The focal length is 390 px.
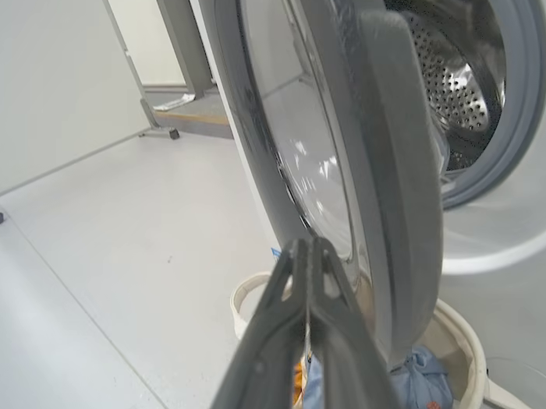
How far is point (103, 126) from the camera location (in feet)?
7.05

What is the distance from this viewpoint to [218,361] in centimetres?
75.9

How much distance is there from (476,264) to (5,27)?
2.13m

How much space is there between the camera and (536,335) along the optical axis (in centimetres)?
40.3

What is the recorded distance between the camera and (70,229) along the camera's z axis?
4.836ft

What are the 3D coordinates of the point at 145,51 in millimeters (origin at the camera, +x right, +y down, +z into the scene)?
(-785, -943, 2399)

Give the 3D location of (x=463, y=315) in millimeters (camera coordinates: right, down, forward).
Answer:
(243, 143, 473)

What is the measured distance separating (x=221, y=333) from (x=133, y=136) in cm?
176.0

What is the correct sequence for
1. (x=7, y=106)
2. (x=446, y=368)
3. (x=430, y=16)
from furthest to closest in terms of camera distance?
(x=7, y=106) > (x=430, y=16) > (x=446, y=368)

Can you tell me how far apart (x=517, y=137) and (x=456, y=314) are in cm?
23.3

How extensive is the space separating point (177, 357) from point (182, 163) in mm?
1190

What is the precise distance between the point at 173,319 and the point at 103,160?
61.00 inches

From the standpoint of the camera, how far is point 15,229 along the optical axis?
1.59 metres

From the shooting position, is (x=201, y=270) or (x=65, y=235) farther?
(x=65, y=235)

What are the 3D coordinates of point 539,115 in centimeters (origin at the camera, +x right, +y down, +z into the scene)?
(23.3, -7.8, 31.2)

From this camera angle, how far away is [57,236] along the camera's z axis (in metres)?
1.45

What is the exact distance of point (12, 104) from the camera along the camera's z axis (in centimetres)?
184.1

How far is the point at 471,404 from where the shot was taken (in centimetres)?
35.4

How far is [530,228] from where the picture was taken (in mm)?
366

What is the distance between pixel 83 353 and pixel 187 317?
9.09 inches

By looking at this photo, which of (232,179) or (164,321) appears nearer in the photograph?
(164,321)

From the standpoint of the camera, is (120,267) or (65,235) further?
(65,235)

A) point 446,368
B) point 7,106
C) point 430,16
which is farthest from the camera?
point 7,106
